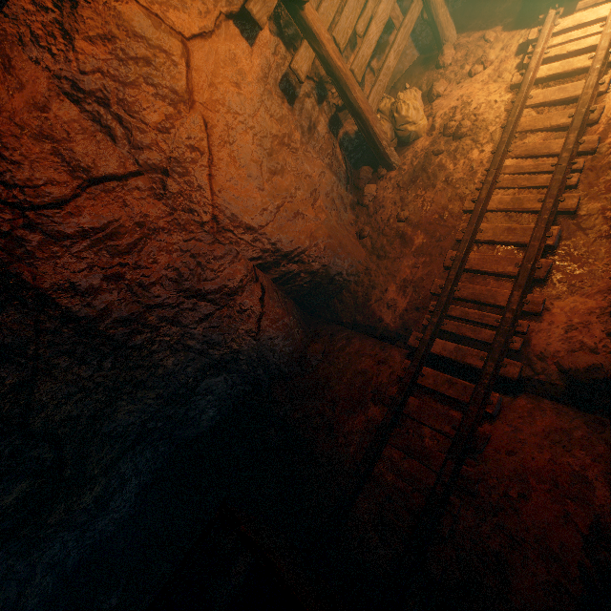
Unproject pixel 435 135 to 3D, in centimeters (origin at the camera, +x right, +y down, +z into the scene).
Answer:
(212, -277, 496)

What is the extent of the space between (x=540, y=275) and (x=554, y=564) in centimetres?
257

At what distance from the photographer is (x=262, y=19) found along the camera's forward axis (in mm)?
3273

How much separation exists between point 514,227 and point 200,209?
3.69m

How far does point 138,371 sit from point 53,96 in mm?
2822

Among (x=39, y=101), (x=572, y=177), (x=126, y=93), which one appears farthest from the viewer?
(x=572, y=177)

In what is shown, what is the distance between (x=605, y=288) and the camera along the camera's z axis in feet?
9.82

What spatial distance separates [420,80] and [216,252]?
5.18 metres

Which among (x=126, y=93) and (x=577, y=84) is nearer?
(x=126, y=93)

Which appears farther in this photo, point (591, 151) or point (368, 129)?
point (368, 129)

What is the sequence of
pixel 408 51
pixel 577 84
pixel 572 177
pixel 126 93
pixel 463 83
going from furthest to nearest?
1. pixel 408 51
2. pixel 463 83
3. pixel 577 84
4. pixel 572 177
5. pixel 126 93

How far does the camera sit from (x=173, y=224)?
338 centimetres

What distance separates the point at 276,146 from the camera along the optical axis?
13.6 feet

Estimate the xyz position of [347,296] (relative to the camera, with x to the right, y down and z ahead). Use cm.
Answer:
(66, -14, 488)

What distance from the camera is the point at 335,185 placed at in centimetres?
519

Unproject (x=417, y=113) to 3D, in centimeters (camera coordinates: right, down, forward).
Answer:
(179, -307, 488)

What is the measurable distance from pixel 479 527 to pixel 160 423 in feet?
12.6

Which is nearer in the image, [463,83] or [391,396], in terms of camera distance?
[391,396]

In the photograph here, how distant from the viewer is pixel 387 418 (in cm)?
338

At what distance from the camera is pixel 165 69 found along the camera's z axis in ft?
9.51

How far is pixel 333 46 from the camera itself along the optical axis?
3.77m

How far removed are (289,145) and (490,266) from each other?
3.12m

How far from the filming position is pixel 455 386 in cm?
329
